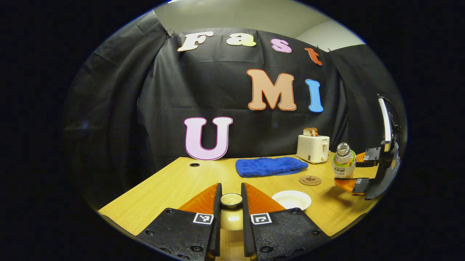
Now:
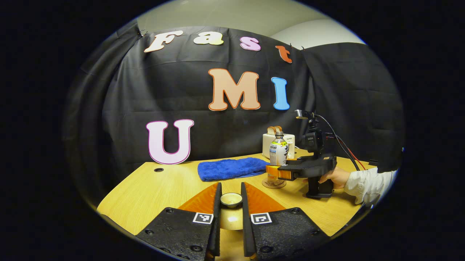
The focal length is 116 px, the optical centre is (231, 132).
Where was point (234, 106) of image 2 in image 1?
[272, 107]
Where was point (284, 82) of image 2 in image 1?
[318, 84]
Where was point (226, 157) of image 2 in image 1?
[263, 156]
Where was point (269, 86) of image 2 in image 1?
[303, 88]
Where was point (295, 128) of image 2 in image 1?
[329, 130]
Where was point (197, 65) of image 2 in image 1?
[235, 65]
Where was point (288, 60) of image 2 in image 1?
[318, 62]
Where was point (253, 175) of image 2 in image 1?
[290, 174]
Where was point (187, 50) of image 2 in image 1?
[223, 50]
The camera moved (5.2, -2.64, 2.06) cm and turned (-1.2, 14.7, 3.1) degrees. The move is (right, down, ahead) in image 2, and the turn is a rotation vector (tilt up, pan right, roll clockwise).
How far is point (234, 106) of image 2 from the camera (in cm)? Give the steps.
In image 1: (272, 107)
Lens distortion: too large to triangulate
Estimated depth ≈ 74.7 cm
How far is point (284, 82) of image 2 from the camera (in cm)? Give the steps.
In image 1: (318, 84)
Lens distortion: too large to triangulate
Estimated depth ≈ 87.3 cm
